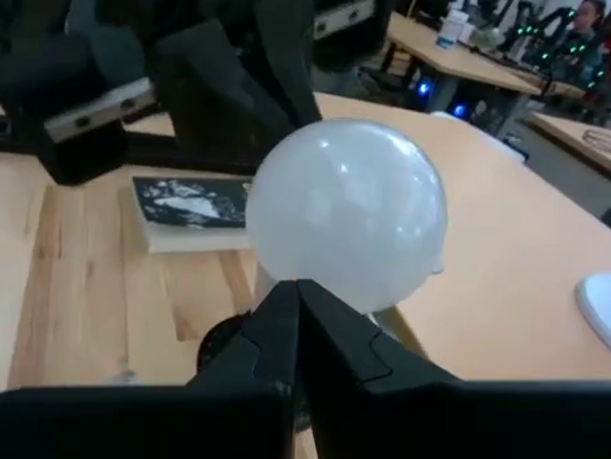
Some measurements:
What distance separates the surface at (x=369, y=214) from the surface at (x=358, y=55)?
Approximately 0.149 metres.

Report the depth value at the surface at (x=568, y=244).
Approximately 0.873 metres.

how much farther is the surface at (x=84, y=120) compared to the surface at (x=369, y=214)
Approximately 0.044 metres.

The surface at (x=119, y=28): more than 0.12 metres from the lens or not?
Yes.

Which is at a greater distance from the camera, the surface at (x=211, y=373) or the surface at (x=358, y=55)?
The surface at (x=358, y=55).

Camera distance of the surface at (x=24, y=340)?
Approximately 0.339 metres.

